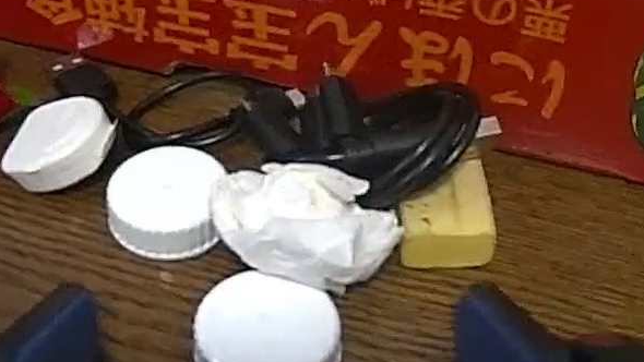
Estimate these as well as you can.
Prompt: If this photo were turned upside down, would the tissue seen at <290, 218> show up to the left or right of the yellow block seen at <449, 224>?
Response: Right.

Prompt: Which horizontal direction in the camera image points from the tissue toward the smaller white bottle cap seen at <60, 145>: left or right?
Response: Left.

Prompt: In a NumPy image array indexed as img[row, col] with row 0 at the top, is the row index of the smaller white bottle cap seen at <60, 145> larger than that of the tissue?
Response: No.

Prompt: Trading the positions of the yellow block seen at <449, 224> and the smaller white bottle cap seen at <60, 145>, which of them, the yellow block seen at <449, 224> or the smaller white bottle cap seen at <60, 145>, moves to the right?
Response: The smaller white bottle cap.

